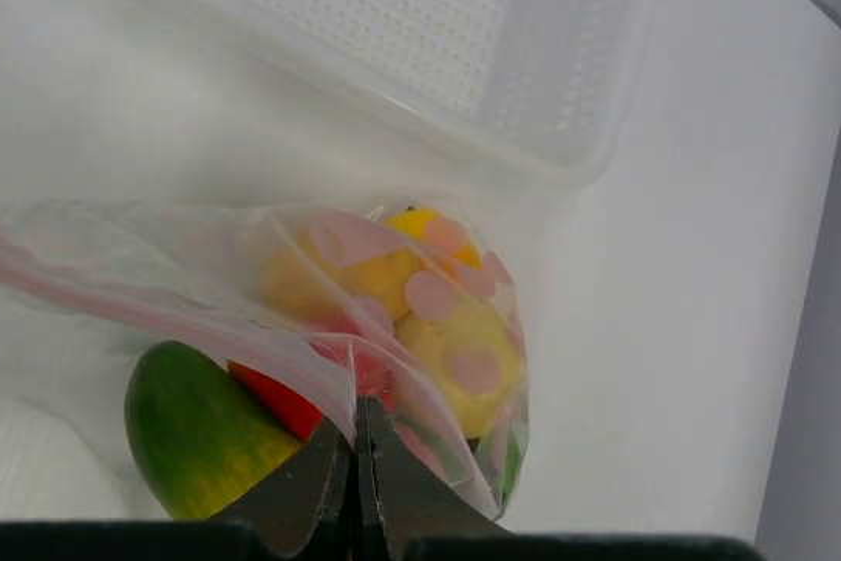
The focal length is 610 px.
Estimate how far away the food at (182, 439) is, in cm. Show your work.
Real size ≈ 5.5 cm
Opposite edges: (145, 477), (239, 383)
Size in the image = √((239 − 145)² + (477 − 383)²) = 133 px
Depth = focal length × real size / size in the image = 610 × 5.5 / 133 = 25.2 cm
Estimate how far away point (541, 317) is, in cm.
45.7
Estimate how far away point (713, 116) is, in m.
0.537
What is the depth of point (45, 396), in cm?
32.2
